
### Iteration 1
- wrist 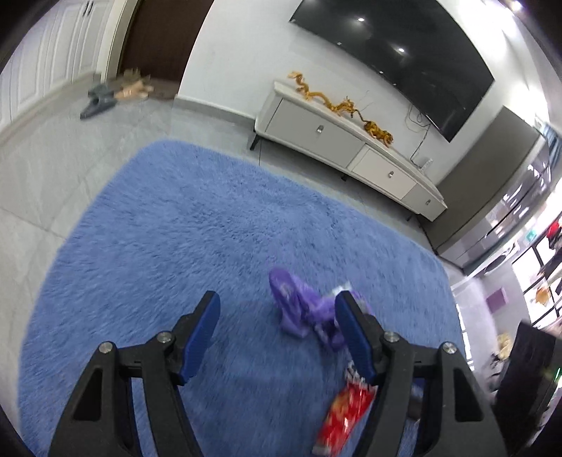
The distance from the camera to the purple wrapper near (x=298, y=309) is 152 millimeters.

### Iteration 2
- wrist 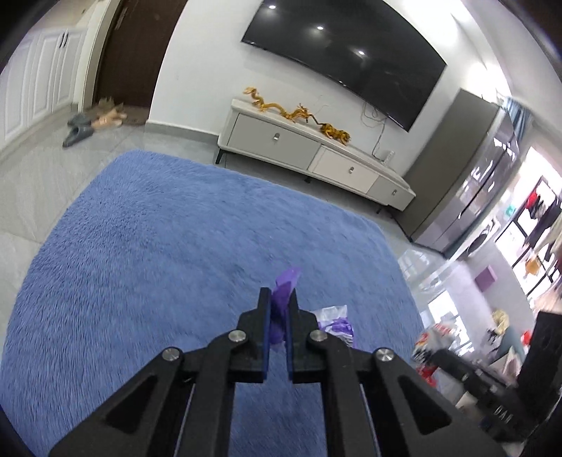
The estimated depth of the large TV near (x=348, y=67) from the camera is 1124 millimeters.
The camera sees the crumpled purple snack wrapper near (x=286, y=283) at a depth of 110 millimeters.
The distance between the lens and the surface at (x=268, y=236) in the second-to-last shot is 205 millimeters.
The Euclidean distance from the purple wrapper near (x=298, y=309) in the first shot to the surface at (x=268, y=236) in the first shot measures 79 millimeters.
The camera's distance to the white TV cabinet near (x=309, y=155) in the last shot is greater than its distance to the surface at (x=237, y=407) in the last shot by 1274 millimeters.
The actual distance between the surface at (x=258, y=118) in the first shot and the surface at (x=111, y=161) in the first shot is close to 866 millimeters.
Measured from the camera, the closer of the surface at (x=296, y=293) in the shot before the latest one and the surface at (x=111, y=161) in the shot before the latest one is the surface at (x=296, y=293) in the shot before the latest one.
